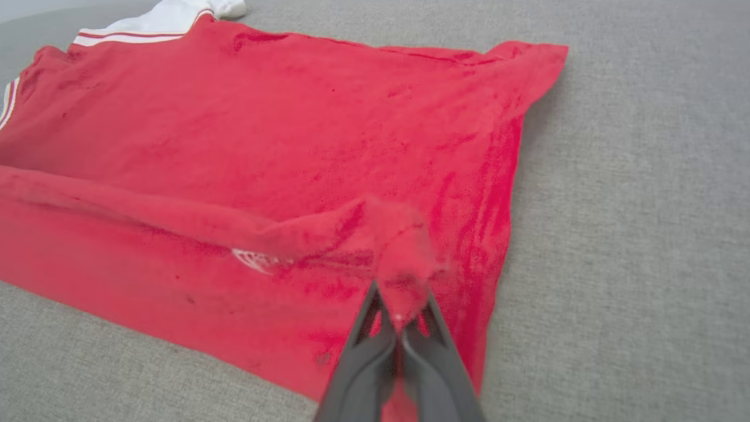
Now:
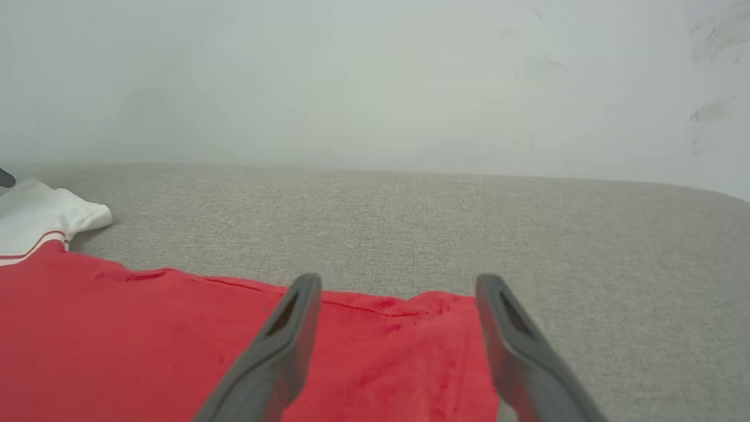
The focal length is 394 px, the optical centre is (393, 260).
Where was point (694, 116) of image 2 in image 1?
out of view
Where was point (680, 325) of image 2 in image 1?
out of view
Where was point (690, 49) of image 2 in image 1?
out of view
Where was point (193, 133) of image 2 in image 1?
out of view
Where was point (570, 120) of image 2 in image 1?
out of view
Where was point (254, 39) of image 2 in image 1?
out of view
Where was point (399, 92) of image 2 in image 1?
out of view
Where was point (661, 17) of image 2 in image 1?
out of view
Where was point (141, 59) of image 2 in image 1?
out of view
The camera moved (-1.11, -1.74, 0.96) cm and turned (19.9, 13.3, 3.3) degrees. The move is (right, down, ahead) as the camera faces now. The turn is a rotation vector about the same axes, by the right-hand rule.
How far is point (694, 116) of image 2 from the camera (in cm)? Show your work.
Match in image 1: out of view, so can't triangulate
Depth ≈ 46.5 cm
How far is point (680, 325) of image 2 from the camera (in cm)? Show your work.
Match in image 1: out of view, so can't triangulate
Depth ≈ 22.6 cm
